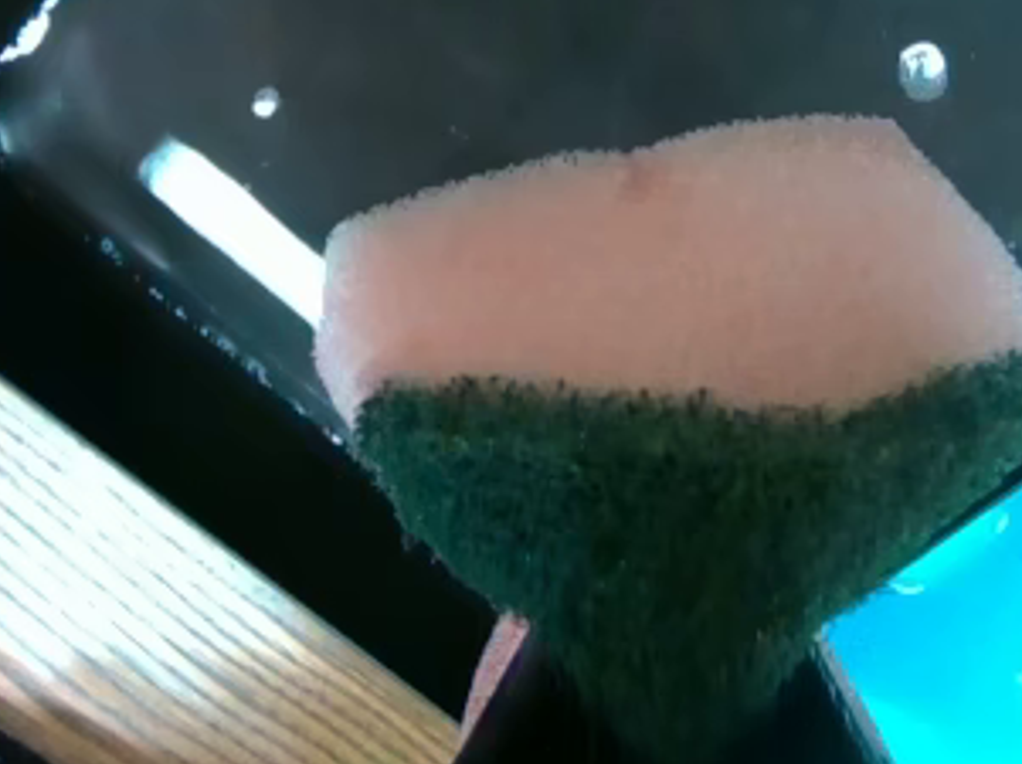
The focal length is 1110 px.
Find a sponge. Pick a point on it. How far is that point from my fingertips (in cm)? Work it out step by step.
Where the fingertips would meet: at (651, 613), depth ~ 9.5 cm
Sponge: at (694, 371), depth ~ 6.8 cm
Ahead = object depth - fingertip depth = 6.8 - 9.5 = -2.7 cm
Right of the fingertips ~ 0.3 cm
Down from the fingertips ~ -2.5 cm
Total distance = sqrt(ahead**2 + right**2 + down**2) = sqrt((-2.7)**2 + 0.3**2 + (-2.5)**2) = 3.7 cm
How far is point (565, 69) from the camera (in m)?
0.206
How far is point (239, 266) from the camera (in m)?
0.224
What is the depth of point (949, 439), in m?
0.070
